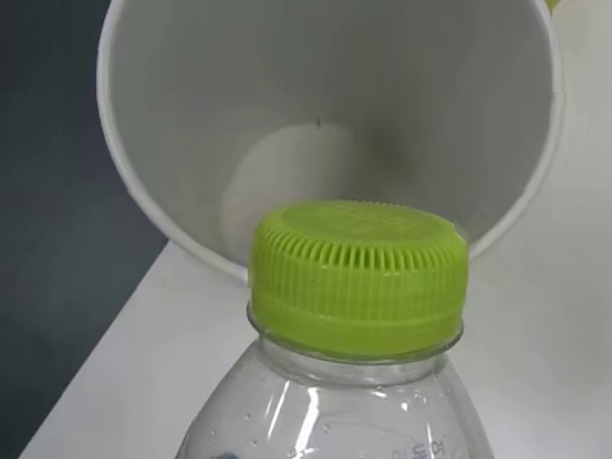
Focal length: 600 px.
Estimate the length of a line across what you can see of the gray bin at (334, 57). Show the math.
Real size: about 20.5 cm
Opposite edges: (96, 95), (554, 44)
Apparent size = sqrt((554 - 96)^2 + (95 - 44)^2) = 461 px
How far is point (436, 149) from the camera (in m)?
0.432
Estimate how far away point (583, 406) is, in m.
0.478
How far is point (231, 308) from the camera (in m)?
0.476
